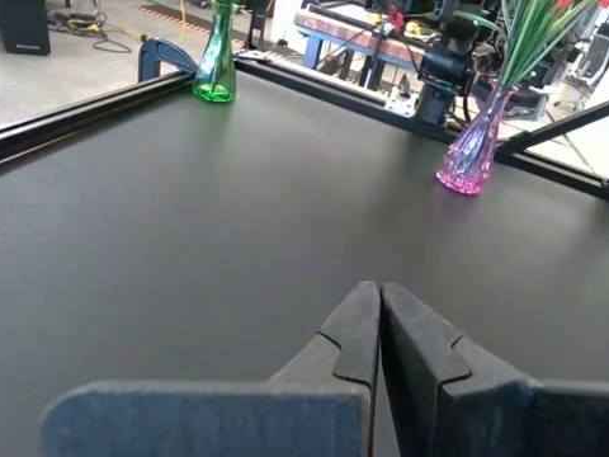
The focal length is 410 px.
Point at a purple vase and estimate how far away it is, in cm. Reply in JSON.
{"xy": [463, 172], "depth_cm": 54.1}
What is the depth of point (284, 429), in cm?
3.5
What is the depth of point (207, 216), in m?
0.369
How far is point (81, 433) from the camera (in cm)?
3.5
